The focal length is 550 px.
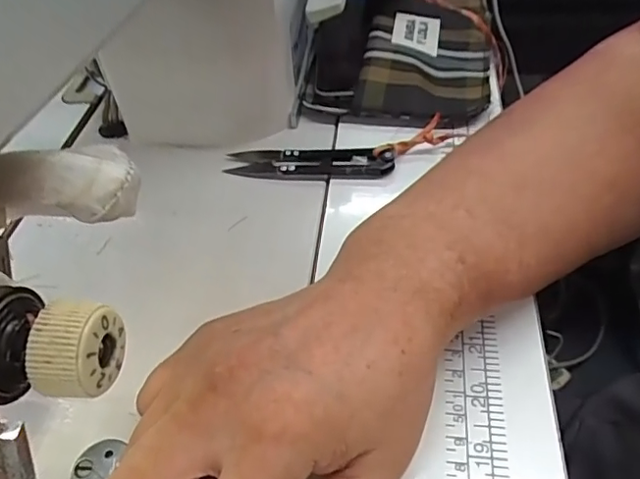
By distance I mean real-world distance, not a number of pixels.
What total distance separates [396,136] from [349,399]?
21.6 centimetres

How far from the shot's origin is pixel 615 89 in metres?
0.275

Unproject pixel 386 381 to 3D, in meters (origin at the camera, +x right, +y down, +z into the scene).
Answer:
(0.022, 0.048, 0.185)

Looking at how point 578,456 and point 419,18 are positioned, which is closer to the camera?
point 578,456

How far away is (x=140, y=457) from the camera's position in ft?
0.564

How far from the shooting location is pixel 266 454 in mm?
163

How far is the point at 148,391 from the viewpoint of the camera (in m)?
0.215

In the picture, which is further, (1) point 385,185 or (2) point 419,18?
(2) point 419,18

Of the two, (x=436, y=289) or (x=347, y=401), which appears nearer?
(x=347, y=401)

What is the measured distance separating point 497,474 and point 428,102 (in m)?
0.236

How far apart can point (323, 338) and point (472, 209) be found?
8.7cm

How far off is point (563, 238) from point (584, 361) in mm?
911

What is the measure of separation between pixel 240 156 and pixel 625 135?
213mm

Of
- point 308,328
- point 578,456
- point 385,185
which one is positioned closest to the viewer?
point 308,328

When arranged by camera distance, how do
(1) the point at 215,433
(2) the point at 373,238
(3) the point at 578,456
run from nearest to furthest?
1. (1) the point at 215,433
2. (2) the point at 373,238
3. (3) the point at 578,456

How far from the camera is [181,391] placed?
0.616 ft

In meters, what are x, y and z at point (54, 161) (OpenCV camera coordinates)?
(-0.063, -0.018, 0.130)

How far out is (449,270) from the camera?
0.699 ft

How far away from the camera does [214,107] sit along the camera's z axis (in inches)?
13.43

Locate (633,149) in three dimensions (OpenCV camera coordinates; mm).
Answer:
(148, -42, 258)

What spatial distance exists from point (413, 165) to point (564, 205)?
10.9 cm

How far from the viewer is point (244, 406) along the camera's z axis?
0.565 feet

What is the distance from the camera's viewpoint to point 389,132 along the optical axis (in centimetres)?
35.5
